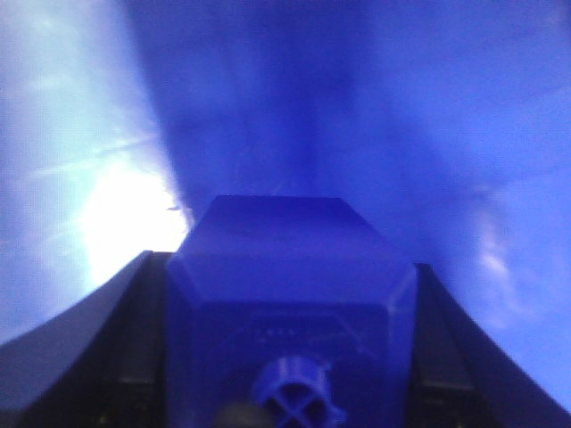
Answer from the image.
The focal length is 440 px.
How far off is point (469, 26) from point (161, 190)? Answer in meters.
The distance of point (161, 190) from point (469, 26) is about 0.150 meters.
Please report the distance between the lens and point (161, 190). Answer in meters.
From where the picture was taken, point (161, 190) is about 0.184 meters away.
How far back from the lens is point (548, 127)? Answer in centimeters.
The range from the camera to point (548, 127) is 19.2 centimeters.
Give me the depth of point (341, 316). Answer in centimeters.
From where the picture was taken, point (341, 316) is about 7.1 centimeters away.
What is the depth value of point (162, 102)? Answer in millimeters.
Point (162, 102) sits 187 millimeters from the camera.
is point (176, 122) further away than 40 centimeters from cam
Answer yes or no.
no
